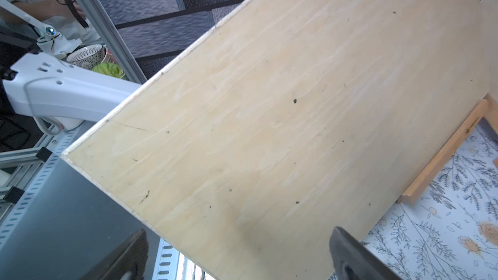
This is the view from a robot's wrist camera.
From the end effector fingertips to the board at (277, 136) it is 3 inches.
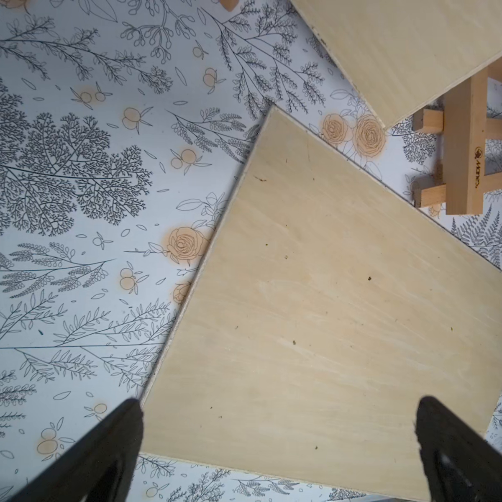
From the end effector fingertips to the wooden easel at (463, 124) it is 12 inches.
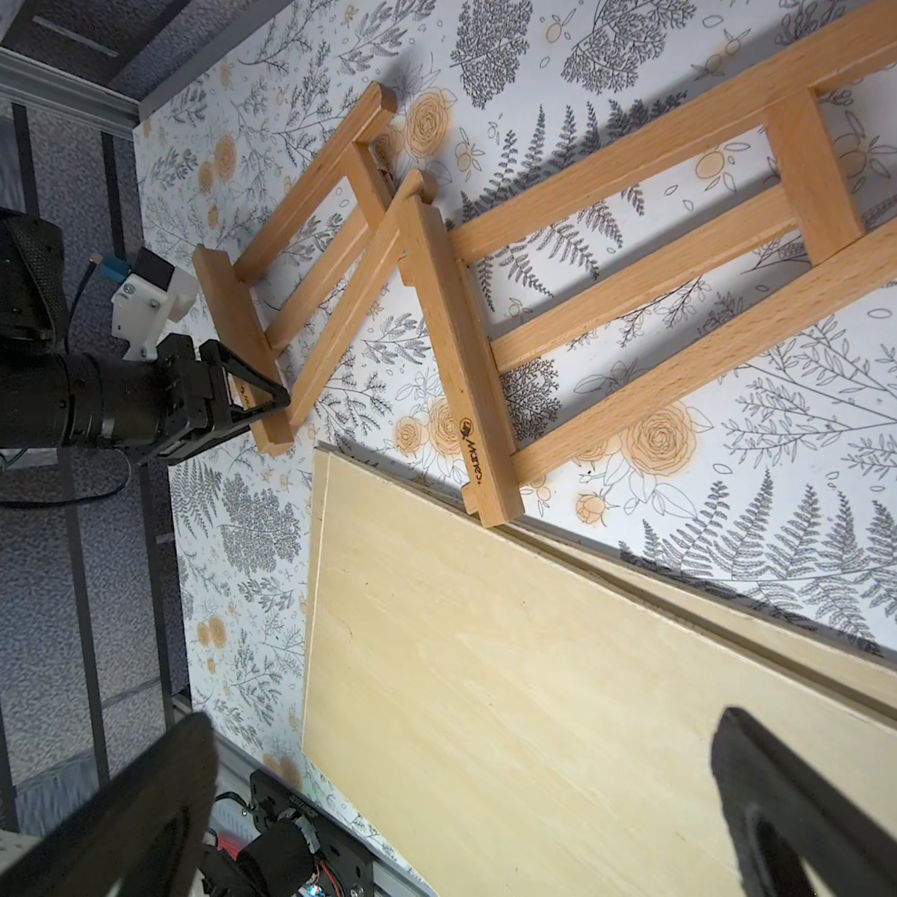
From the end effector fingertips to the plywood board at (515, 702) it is 11 inches.
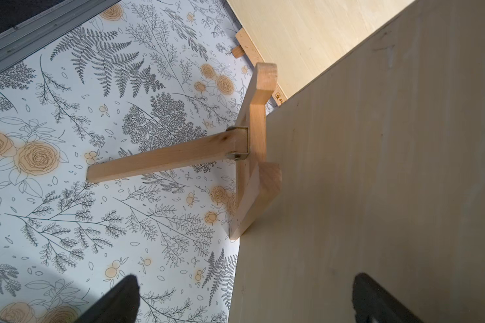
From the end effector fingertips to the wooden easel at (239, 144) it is 4 inches.
